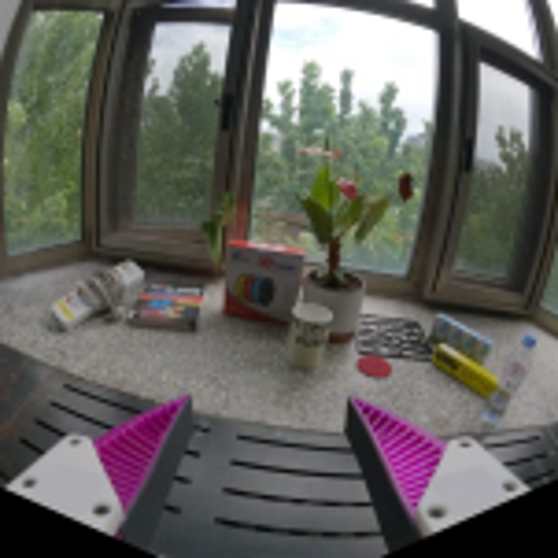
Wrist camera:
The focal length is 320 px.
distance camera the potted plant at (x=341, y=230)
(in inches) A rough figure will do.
33 inches
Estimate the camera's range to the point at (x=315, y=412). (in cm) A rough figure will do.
59 centimeters
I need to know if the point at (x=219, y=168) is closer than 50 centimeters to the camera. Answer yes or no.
No
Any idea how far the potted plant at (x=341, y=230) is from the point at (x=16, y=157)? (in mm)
1188 millimeters
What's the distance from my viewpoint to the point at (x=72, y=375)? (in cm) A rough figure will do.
56 centimeters
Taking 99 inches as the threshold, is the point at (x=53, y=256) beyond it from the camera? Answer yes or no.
No
